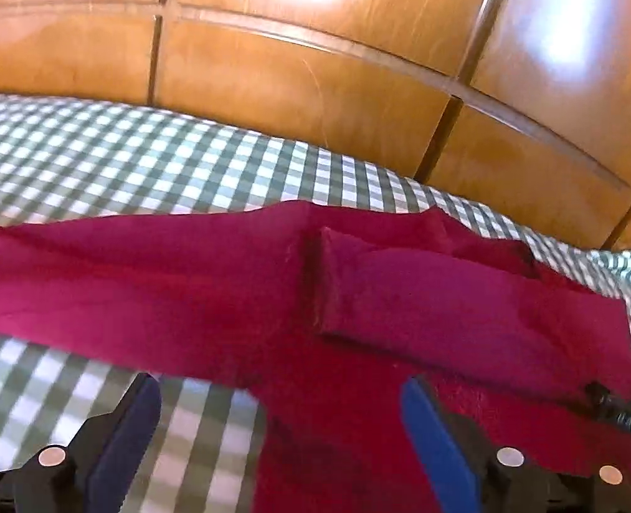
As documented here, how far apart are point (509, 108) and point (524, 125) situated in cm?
3.5

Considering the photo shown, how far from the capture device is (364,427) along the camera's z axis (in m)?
0.202

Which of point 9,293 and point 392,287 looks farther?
point 392,287

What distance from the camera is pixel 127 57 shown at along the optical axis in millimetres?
431

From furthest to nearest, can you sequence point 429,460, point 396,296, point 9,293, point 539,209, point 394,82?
point 539,209 → point 394,82 → point 396,296 → point 9,293 → point 429,460

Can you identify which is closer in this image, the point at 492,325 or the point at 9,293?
the point at 9,293

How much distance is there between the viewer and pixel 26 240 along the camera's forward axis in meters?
0.226

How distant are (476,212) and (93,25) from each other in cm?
58.3

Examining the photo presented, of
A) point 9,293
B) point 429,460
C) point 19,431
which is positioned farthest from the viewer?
point 9,293

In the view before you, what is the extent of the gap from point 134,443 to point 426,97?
485 mm

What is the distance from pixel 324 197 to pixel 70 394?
0.975ft

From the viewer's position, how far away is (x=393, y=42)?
41.2 cm

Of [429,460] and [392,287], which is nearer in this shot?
[429,460]

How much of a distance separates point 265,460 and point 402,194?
0.353 metres

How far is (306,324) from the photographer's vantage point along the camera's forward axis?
24.5 cm

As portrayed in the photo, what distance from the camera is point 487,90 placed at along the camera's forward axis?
0.434 meters

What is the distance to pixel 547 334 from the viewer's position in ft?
0.968

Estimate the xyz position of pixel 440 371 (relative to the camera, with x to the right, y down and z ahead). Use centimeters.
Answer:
(9.0, 8.0, 25.8)

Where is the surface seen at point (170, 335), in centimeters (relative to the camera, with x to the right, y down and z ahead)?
(-8.5, 4.6, 21.3)

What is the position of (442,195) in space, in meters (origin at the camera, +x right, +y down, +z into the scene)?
(0.172, -0.083, 0.500)

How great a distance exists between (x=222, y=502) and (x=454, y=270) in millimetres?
232

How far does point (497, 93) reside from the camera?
434mm

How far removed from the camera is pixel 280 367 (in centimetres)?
21.9
